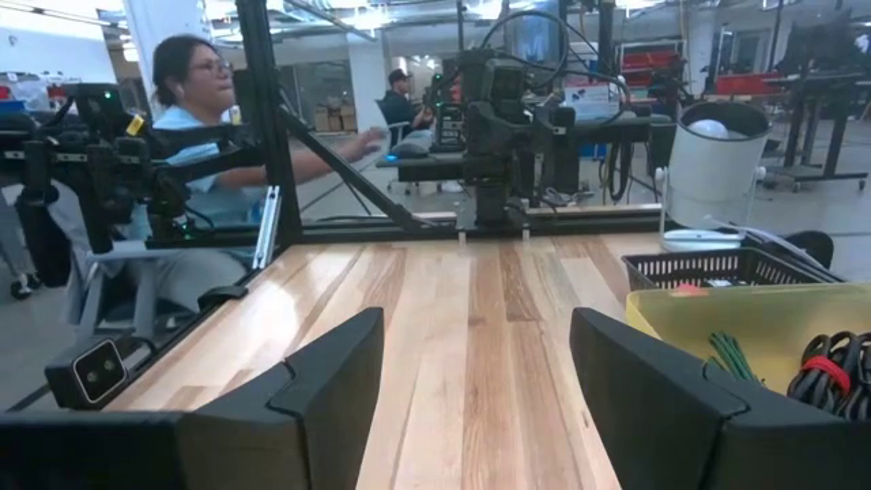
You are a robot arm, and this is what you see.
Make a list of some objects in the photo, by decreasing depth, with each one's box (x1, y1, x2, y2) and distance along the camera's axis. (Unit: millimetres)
1. red storage bin: [716, 72, 780, 95]; 4307 mm
2. black plastic basket: [623, 248, 829, 291]; 498 mm
3. yellow plastic bin: [626, 284, 871, 395]; 394 mm
4. green zip tie bundle: [709, 332, 762, 384]; 368 mm
5. black cable bundle: [787, 332, 871, 421]; 326 mm

